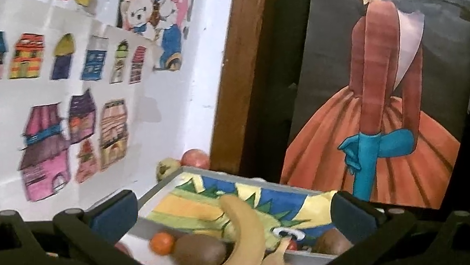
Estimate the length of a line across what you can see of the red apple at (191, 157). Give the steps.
True span ≈ 6.1 cm
Endpoints: (182, 156), (209, 160)
Span in pixels = sqrt((209 - 182)^2 + (160 - 156)^2) = 27 px
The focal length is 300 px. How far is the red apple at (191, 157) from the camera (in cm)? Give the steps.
Depth = focal length * true span / span in pixels = 300 * 6.1 / 27 = 67.8 cm
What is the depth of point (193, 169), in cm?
63.0
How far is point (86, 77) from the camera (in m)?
0.343
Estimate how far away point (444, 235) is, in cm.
6.9
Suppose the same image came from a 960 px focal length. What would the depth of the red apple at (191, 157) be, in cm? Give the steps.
Depth = focal length * true span / span in pixels = 960 * 6.1 / 27 = 216.9 cm
